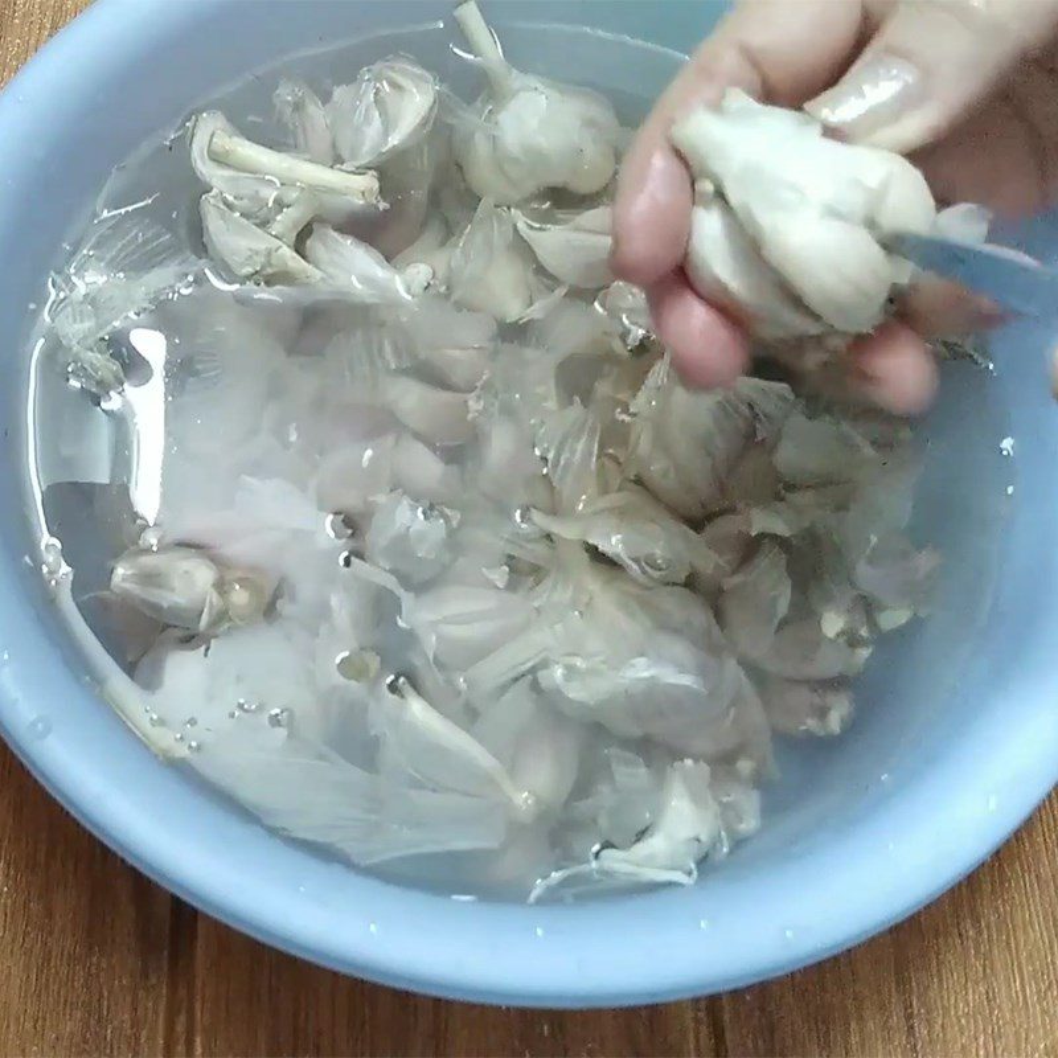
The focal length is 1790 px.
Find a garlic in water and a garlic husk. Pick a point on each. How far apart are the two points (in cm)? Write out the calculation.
Garlic in water: at (188, 589), depth ≈ 35.8 cm
Garlic husk: at (266, 169), depth ≈ 39.0 cm
Difference in the image plane ≈ 9.1 cm
Depth difference = 39.0 - 35.8 = 3.2 cm
Distance = √(difference in the image plane² + depth difference²) = √(9.1² + 3.2²) = 9.6 cm
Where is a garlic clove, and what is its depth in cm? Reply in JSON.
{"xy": [250, 247], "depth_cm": 38.7}
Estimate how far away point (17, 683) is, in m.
0.33
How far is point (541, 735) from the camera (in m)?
0.37
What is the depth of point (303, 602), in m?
0.37
